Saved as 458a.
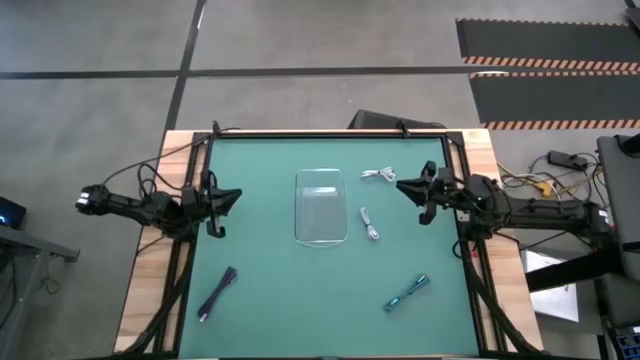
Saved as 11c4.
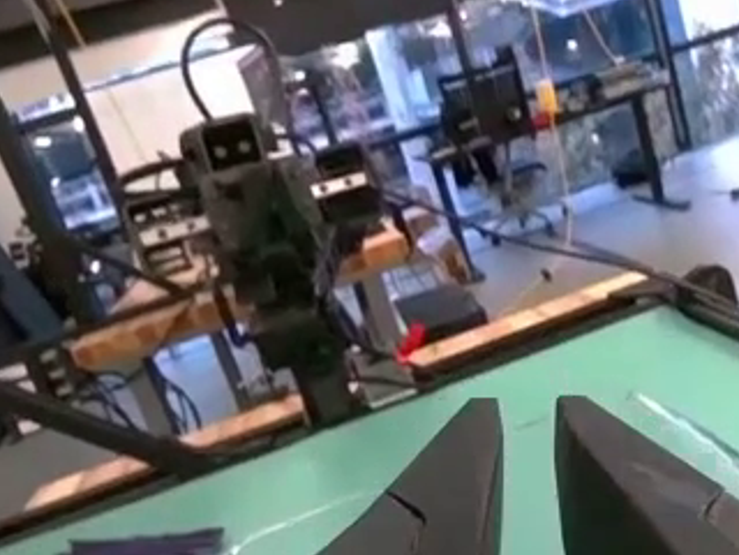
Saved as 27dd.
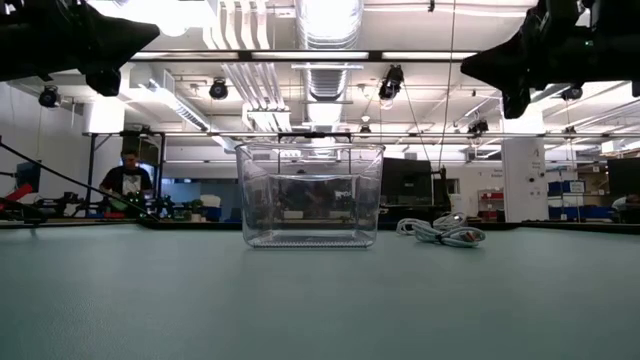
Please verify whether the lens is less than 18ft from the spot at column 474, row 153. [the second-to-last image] Yes.
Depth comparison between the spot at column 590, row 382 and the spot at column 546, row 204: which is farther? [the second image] The spot at column 546, row 204.
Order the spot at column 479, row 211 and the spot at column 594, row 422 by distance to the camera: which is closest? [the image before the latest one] The spot at column 594, row 422.
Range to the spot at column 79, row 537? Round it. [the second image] 2ft.
